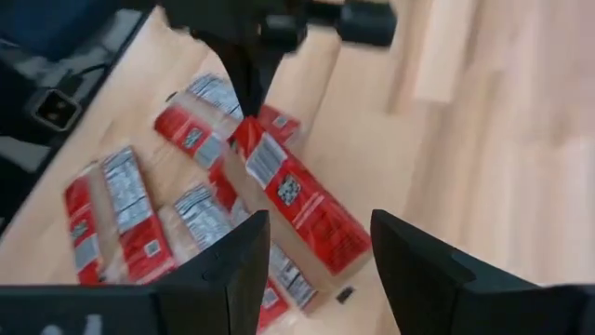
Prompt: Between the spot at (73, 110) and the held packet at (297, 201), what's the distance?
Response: 377 mm.

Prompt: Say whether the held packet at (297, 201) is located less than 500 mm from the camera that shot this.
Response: Yep.

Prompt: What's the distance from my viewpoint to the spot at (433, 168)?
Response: 288 mm.

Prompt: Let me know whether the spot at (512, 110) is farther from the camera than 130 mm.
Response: Yep.

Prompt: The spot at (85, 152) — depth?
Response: 394 mm.

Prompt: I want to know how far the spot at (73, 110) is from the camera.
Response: 411 mm.

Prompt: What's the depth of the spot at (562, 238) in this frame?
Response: 242 mm.

